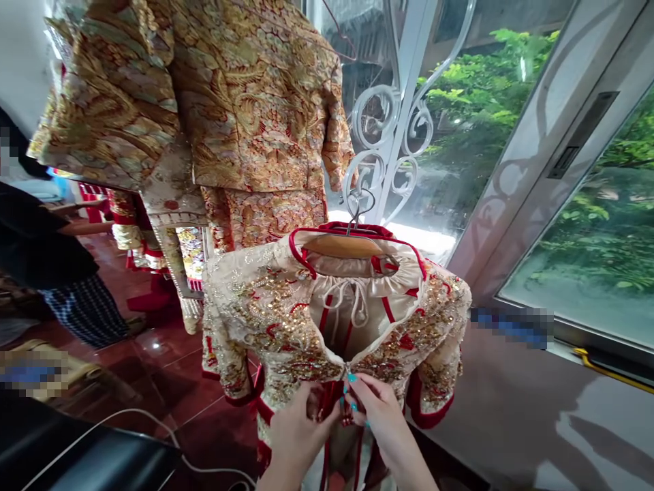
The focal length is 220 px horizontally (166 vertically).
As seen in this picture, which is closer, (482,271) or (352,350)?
(352,350)

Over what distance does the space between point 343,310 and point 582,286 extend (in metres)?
0.591

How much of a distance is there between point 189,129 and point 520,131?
26.13 inches

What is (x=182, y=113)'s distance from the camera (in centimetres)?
40.3

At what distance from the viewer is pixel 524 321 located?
0.560m

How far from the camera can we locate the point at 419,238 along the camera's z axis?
1301 millimetres

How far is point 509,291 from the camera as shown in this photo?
58.7cm

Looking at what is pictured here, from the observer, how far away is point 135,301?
1961 millimetres

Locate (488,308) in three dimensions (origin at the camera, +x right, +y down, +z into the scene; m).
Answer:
(0.503, 0.259, 0.651)

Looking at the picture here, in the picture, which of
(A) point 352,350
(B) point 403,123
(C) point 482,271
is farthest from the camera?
(C) point 482,271

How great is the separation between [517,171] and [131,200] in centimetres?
96.7

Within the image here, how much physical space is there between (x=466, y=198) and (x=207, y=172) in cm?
63.2

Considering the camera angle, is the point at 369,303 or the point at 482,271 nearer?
the point at 369,303

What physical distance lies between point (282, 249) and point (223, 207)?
30.0 centimetres

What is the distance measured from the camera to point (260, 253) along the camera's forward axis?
1.066 ft

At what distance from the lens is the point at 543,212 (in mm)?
457

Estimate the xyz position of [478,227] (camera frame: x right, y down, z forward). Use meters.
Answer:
(0.406, -0.064, 0.559)

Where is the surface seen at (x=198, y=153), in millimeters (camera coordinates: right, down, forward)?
(-255, -242, 448)

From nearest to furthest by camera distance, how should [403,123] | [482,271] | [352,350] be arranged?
[403,123]
[352,350]
[482,271]

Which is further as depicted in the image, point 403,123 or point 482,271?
point 482,271

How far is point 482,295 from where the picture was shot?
2.080 feet

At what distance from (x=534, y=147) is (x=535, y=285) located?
442mm

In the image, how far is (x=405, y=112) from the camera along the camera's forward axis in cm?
31.4
